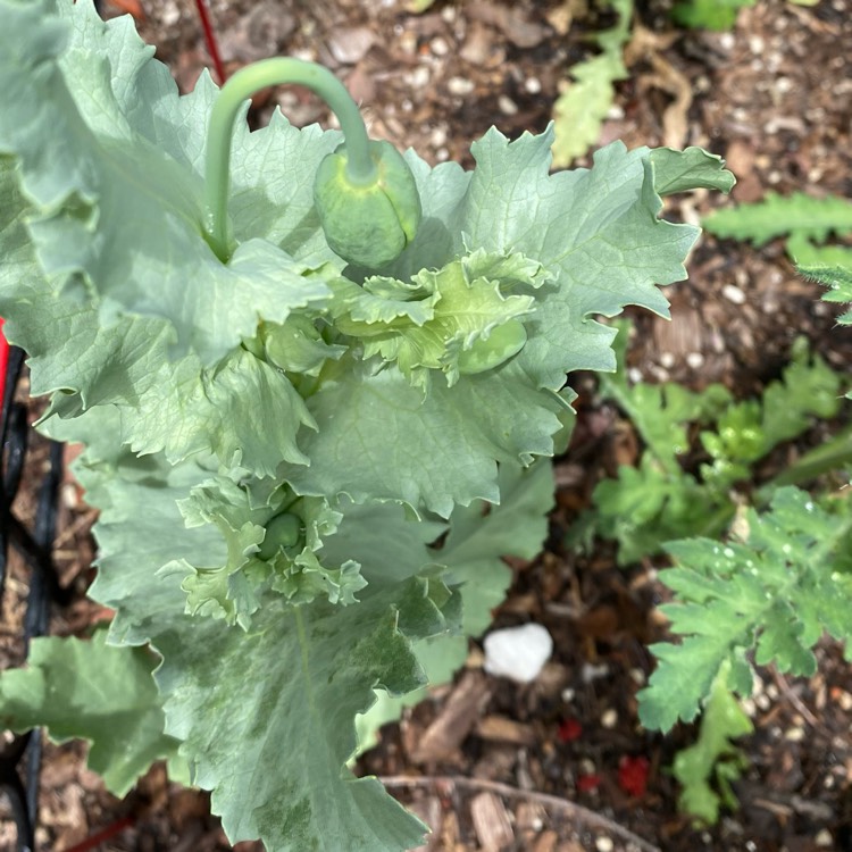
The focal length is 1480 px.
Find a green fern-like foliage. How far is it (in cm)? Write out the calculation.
Pixel: (720, 437)
Endpoints: (568, 542), (825, 362)
Span in the image = sqrt((825 - 568)^2 + (542 - 362)^2) = 314 px
Actual span: about 10.5 cm
Distance = focal length * actual span / span in the image = 1480 * 10.5 / 314 = 49.5 cm
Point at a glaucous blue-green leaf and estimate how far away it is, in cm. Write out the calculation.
Pixel: (475, 575)
Endpoints: (366, 748), (543, 461)
Span in the image = sqrt((543 - 366)^2 + (748 - 461)^2) = 337 px
Actual span: about 9.7 cm
Distance = focal length * actual span / span in the image = 1480 * 9.7 / 337 = 42.6 cm
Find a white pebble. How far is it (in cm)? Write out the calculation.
Pixel: (518, 652)
Endpoints: (484, 663), (552, 642)
Span in the image = sqrt((552 - 484)^2 + (663 - 642)^2) = 71 px
Actual span: about 2.4 cm
Distance = focal length * actual span / span in the image = 1480 * 2.4 / 71 = 50.0 cm
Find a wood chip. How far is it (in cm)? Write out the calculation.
Pixel: (453, 719)
Endpoints: (423, 762), (484, 675)
Span in the image = sqrt((484 - 423)^2 + (762 - 675)^2) = 106 px
Actual span: about 3.5 cm
Distance = focal length * actual span / span in the image = 1480 * 3.5 / 106 = 48.9 cm
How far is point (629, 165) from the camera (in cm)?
32.1
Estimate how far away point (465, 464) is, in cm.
33.8
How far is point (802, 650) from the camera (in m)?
0.380
